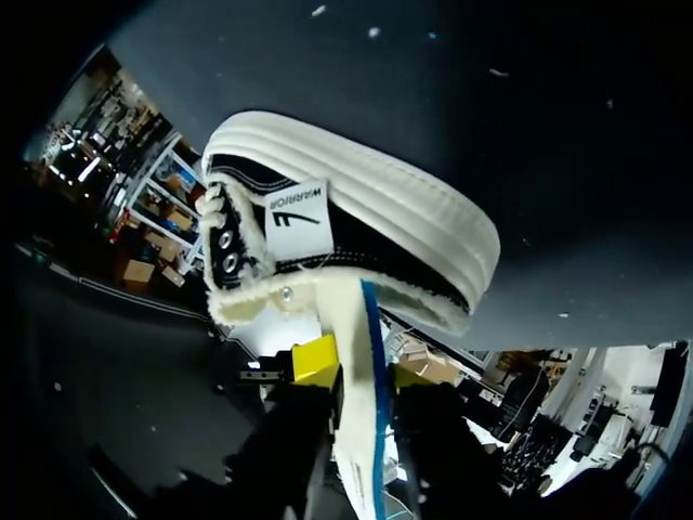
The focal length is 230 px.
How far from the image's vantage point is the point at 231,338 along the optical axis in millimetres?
3831

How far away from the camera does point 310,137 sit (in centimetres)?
10.5

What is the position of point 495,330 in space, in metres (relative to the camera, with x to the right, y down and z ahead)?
(0.154, 0.062, 0.223)

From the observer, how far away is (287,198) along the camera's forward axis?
3.93 inches

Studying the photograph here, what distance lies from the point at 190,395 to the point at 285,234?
385.9cm

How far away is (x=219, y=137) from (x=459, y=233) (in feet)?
0.580

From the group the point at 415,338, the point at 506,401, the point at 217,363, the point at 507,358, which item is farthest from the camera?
the point at 217,363

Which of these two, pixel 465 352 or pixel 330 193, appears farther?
pixel 465 352

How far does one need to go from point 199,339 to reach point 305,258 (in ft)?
14.961

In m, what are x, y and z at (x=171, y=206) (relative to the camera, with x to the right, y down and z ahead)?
(-2.091, -0.775, 1.762)

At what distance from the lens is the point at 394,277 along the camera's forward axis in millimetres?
89

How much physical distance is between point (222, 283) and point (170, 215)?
8.828ft

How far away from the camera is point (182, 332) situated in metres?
2.933

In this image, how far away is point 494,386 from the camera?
213.9cm

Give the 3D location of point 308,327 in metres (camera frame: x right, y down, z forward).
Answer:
(-0.862, 0.827, 3.552)

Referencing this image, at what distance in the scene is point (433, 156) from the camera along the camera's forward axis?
0.081 m

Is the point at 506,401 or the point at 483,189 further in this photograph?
the point at 506,401

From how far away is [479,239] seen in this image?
0.090m

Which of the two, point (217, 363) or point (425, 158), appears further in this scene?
point (217, 363)

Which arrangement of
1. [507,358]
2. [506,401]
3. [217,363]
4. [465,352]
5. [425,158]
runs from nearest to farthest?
[425,158] → [465,352] → [506,401] → [507,358] → [217,363]

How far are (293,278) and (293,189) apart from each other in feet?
0.141

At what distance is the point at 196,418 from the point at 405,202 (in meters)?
3.683

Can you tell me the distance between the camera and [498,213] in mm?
84
